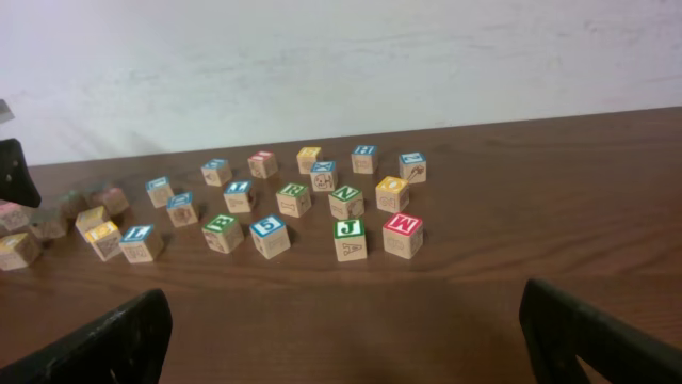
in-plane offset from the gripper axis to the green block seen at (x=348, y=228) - 1 cm right; 10 cm down.
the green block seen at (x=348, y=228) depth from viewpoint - 34 cm.
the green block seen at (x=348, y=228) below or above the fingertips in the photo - Above.
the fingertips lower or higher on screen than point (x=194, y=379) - Higher.
